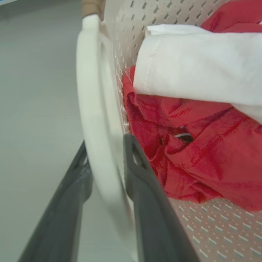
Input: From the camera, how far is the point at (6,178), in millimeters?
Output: 247 millimeters
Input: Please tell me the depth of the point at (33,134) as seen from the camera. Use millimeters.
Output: 253 millimeters
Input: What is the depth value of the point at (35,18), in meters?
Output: 0.262 meters
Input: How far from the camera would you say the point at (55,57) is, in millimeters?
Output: 259 millimeters
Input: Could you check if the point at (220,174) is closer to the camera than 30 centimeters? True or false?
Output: True
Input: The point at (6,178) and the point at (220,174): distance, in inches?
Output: 9.8 inches
